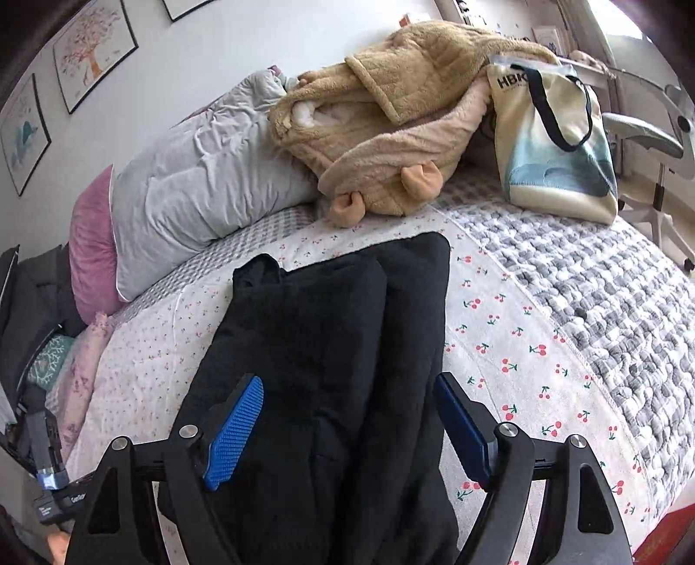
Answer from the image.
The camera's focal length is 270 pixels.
Relative to the camera, the grey pillow at x=190, y=191 is deeper than the tan fleece robe at x=390, y=121 by 14.2 centimetres.
The spot at pixel x=282, y=379 is at a depth of 18.1 centimetres.
In camera coordinates, the tote bag at x=551, y=139 has a depth of 27.7 centimetres.
The scene depth at the spot at pixel x=349, y=154 is 39.8 centimetres.
As far as I can tell, the spot at pixel x=398, y=530 is 10.2 centimetres from the camera.
Relative to the camera, the spot at pixel x=409, y=144 sits at a depth of 34.9 centimetres.
From the viewpoint of this photo, the spot at pixel x=535, y=392 is 16.2 centimetres away.
Subtracting the depth of the spot at pixel x=362, y=452 from that of the spot at pixel x=510, y=185 gives 19.3 centimetres.
